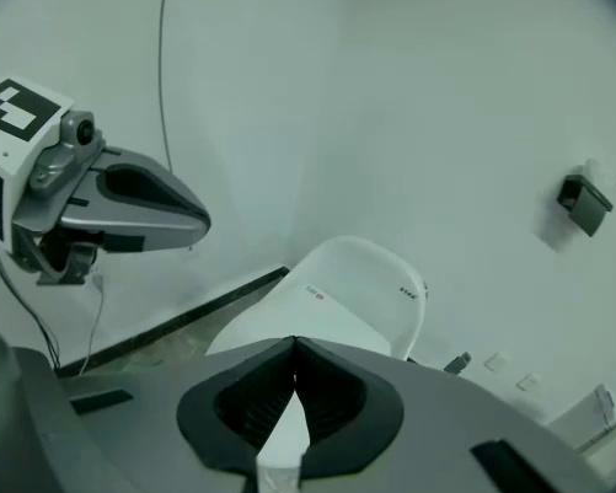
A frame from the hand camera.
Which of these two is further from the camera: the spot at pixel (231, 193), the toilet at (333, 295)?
spot at pixel (231, 193)

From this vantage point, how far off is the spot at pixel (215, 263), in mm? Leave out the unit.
768

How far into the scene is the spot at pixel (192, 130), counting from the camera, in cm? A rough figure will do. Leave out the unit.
45

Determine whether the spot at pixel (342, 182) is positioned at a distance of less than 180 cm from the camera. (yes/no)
Yes

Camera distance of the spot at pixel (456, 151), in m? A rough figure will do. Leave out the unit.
0.54

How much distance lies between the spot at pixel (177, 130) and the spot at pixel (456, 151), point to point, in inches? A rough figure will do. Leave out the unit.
36

